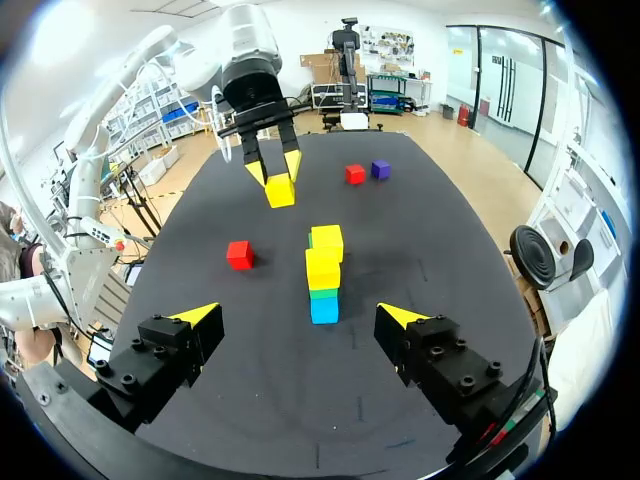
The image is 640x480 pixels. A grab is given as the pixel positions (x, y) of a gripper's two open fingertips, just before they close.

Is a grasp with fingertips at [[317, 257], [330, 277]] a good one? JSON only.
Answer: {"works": false, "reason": "too_narrow"}

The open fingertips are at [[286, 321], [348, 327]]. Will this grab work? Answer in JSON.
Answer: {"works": false, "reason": "misses"}

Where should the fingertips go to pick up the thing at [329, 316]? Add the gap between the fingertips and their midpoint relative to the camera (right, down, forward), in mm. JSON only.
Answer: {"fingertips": [[298, 269], [351, 273]], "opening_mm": 57, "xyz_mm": [19, 41, 219]}

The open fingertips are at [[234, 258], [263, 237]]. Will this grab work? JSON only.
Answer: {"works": false, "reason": "finger_hits_object"}

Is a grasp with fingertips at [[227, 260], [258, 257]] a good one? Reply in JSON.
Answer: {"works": true}

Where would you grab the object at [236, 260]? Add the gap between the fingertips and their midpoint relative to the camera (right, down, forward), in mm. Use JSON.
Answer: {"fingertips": [[226, 269], [258, 248]], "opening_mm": 59, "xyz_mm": [-97, 40, 309]}

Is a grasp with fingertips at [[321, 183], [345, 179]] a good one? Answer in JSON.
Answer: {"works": false, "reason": "finger_hits_object"}

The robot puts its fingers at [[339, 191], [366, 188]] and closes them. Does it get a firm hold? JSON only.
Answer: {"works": false, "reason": "misses"}

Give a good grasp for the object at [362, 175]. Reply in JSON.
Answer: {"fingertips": [[343, 179], [365, 175]]}

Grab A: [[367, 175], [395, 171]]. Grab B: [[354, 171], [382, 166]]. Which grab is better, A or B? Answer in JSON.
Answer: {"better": "A", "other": "slips"}

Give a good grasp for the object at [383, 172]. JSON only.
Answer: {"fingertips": [[367, 165], [393, 180]]}

